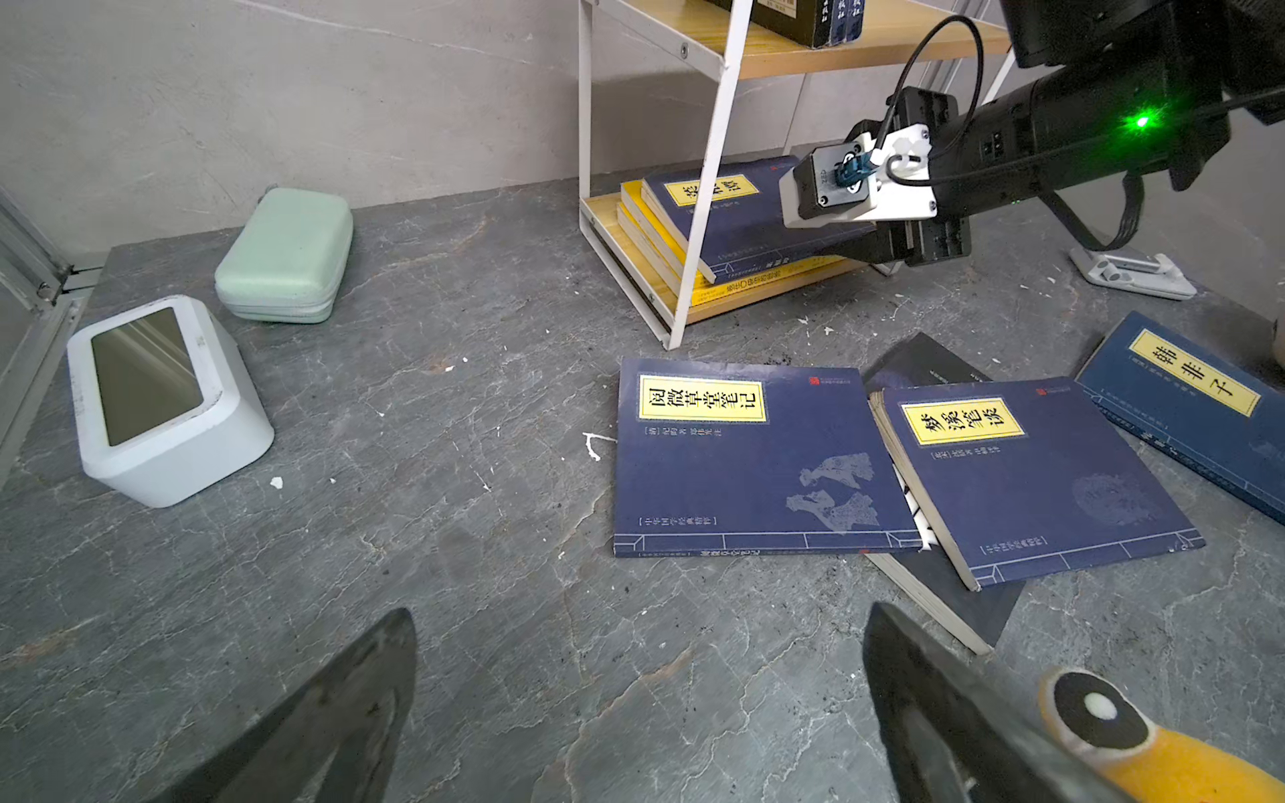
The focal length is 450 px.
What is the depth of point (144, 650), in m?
0.23
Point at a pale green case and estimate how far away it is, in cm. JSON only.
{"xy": [278, 274], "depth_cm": 35.6}
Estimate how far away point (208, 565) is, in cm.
26.0
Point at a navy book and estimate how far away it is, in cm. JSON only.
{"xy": [751, 458], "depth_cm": 31.5}
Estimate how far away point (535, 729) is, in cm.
22.3
